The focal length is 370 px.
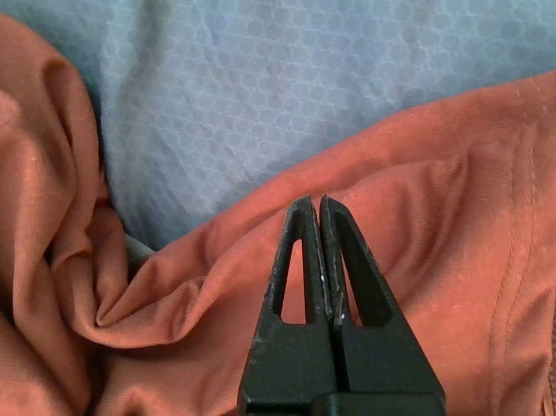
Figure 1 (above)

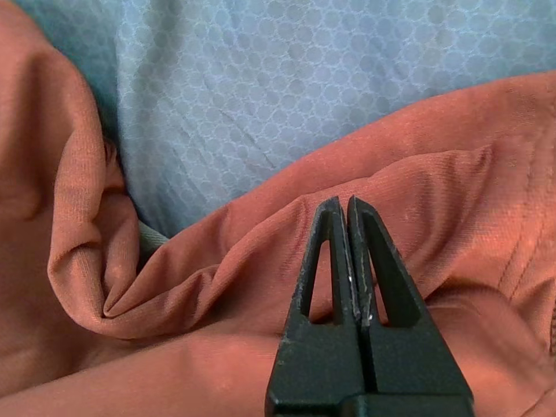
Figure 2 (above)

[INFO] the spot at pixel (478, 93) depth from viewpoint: 12.5cm
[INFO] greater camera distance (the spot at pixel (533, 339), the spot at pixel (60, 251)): The spot at pixel (60, 251)
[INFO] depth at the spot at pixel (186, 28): 17.4cm
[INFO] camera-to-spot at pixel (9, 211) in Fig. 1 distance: 14.2cm
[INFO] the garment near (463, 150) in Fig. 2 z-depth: 13.1cm
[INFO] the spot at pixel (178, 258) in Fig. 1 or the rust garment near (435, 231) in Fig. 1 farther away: The spot at pixel (178, 258) in Fig. 1
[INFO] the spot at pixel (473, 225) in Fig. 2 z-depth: 12.5cm
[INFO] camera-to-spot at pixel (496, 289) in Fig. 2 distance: 12.9cm
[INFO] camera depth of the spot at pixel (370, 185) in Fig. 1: 13.6cm
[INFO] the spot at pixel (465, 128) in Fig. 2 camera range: 12.8cm
